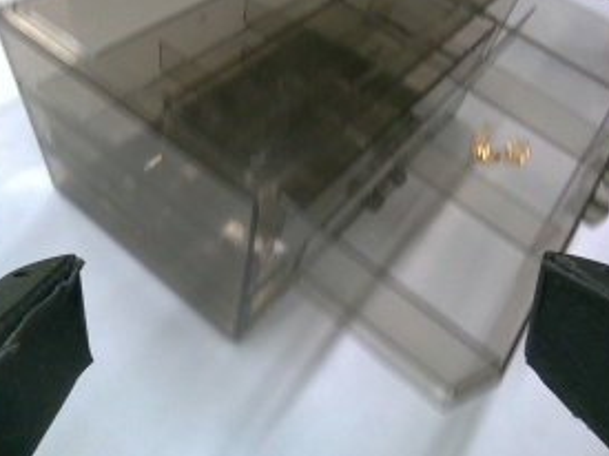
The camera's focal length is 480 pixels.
Query: Any idea how far the surface at column 5, row 408 is from the surface at column 98, row 85 in centimeters?
Result: About 12.5 centimetres.
Query: In terms of distance from the camera, does the surface at column 16, row 131 exceed the surface at column 67, row 448?
Result: Yep.
Query: How far away from the viewer does the surface at column 100, row 173 sit in centimeters?
Result: About 20.0 centimetres.
Query: Looking at this photo, what's the depth of the surface at column 5, row 408 in centimeters?
Result: About 6.3 centimetres.
Query: Check which of the surface at column 264, row 306 and the surface at column 98, row 85 is farther from the camera.
Result: The surface at column 264, row 306.
Query: How much is the distance from the surface at column 388, row 313 to the surface at column 16, row 131 in centimeters?
Result: About 24.0 centimetres.
